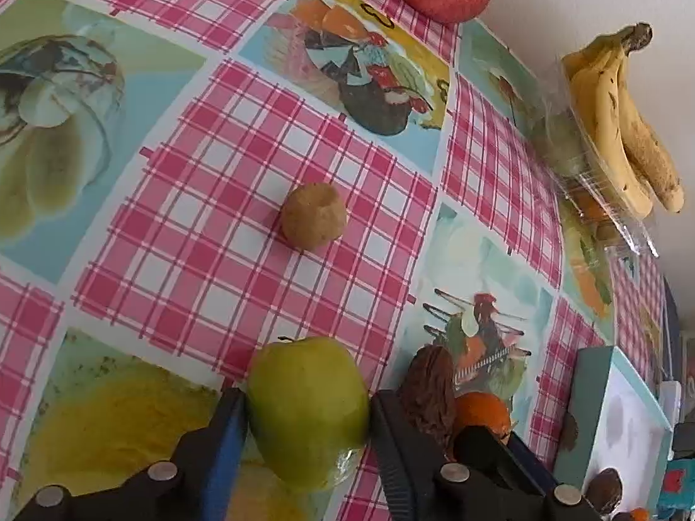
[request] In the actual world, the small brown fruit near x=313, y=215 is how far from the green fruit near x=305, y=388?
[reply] 61 mm
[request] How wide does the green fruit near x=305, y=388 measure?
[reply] 35 mm
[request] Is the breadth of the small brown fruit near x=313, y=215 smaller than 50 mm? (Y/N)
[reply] Y
